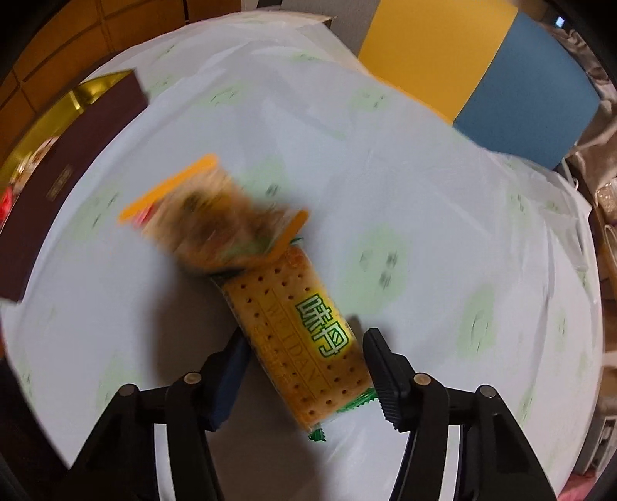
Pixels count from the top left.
Operator: Length of the straight line joining the surface at (205,76) and the surface at (470,352)? Use a full sentence.
Robot: A string stretched from the surface at (205,76) to the surface at (470,352) would measure 38.2 cm.
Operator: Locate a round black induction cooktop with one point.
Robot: The camera can't see the round black induction cooktop from here.
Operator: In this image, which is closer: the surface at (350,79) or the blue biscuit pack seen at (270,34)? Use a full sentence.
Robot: I can't answer that: there isn't a blue biscuit pack in the photo.
